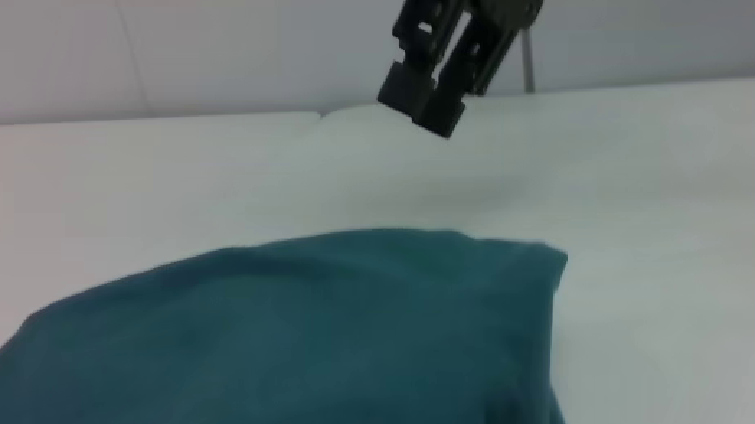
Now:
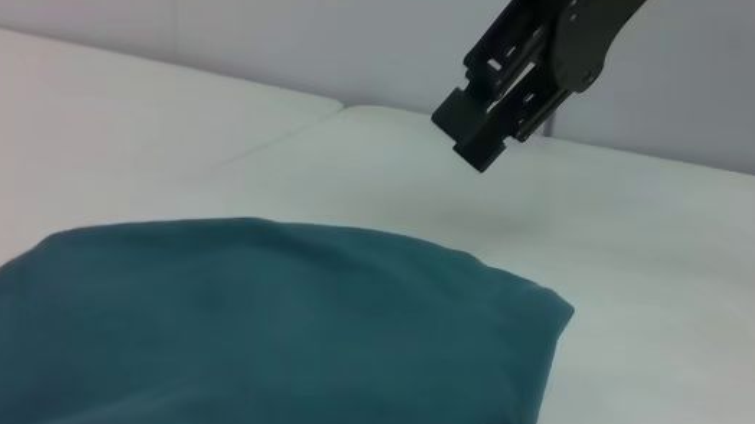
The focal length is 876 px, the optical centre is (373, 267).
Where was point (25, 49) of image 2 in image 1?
[0, 139]
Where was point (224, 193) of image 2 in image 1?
[208, 231]
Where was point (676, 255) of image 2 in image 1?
[675, 180]
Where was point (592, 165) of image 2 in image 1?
[576, 110]
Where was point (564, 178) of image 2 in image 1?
[548, 130]
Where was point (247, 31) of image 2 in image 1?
[207, 65]
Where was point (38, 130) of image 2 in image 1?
[20, 214]
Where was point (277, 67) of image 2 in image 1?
[245, 93]
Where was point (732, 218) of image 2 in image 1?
[729, 127]
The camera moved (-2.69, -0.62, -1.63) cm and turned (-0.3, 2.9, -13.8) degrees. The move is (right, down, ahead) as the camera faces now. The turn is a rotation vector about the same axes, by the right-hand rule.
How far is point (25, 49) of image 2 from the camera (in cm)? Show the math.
Same point in image 1: (0, 139)
Lens distortion: small
Without the rotation = (0, 139) rotated by (0.3, -2.9, 13.8) degrees = (-10, 39)
Shift in x = -10 - 25 = -35 px
Pixels from centre = -10 - 373 = -383 px
Depth = (focal length * move right - pixels from centre * move ahead) / shift = (876 * (-2.69) - (-383) * (-1.63)) / (-35) = (-2356.44 - 624.29) / (-35) = -2980.73 / (-35) = 85.2 cm
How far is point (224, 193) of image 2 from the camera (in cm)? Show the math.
Same point in image 1: (208, 231)
Lens distortion: small
Without the rotation = (208, 231) rotated by (0.3, -2.9, 13.8) degrees = (176, 182)
Shift in x = 176 - 224 = -48 px
Pixels from centre = 176 - 373 = -197 px
Depth = (focal length * move right - pixels from centre * move ahead) / shift = (876 * (-2.69) - (-197) * (-1.63)) / (-48) = (-2356.44 - 321.11) / (-48) = -2677.55 / (-48) = 55.8 cm
